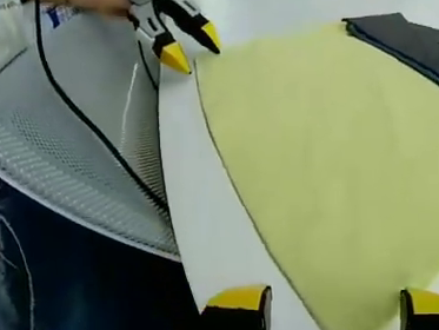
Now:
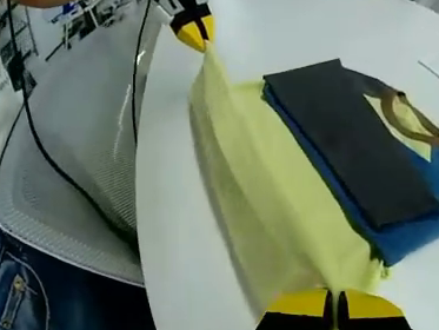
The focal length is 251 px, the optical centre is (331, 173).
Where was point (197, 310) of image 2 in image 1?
[267, 275]
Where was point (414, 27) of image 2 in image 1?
out of view
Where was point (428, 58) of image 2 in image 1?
out of view
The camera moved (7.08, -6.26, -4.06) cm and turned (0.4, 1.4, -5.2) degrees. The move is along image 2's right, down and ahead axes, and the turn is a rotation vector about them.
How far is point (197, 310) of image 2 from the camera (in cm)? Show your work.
In image 1: (267, 275)
Lens distortion: too large to triangulate
Depth ~ 16.7 cm
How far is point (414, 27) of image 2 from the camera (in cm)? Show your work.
In image 1: out of view, so can't triangulate
Depth ~ 68.9 cm
